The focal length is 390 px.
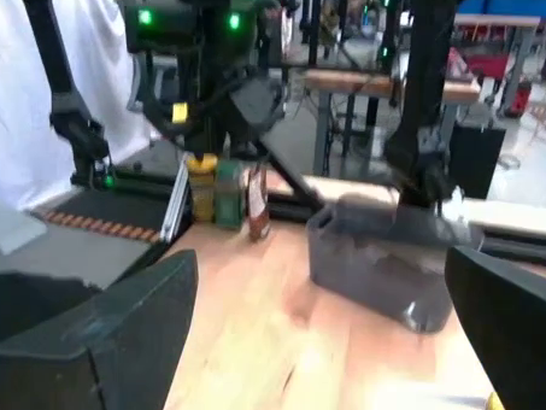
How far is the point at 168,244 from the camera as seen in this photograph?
605mm

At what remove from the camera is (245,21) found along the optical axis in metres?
0.383

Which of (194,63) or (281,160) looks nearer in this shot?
(194,63)

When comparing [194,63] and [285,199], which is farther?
[285,199]

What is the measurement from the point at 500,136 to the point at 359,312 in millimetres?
2023

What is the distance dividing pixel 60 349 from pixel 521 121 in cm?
475.9

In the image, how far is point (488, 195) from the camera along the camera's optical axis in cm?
249.6

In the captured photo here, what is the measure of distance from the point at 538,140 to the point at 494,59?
866 millimetres

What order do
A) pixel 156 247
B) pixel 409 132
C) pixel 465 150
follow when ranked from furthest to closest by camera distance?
pixel 465 150 > pixel 156 247 > pixel 409 132

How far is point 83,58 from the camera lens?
2.792 m

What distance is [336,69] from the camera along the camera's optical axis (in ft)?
5.906

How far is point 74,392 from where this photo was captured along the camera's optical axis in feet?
0.186

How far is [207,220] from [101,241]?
0.190 meters

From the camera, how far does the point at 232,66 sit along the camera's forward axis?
0.410m

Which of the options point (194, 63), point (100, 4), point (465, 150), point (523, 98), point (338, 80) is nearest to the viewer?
point (194, 63)

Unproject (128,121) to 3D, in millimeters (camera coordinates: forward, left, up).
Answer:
(3261, 1205, 699)

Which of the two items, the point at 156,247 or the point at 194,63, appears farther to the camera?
the point at 156,247

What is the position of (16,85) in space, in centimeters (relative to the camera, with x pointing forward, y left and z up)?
(232.1, 152.9, 71.5)

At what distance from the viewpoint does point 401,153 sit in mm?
553

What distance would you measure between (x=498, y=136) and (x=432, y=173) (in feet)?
6.078

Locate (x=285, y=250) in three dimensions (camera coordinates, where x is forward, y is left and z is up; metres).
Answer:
(0.594, -0.018, -0.068)

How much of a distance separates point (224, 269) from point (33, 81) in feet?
8.144

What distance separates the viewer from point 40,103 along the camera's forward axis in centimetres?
246.6
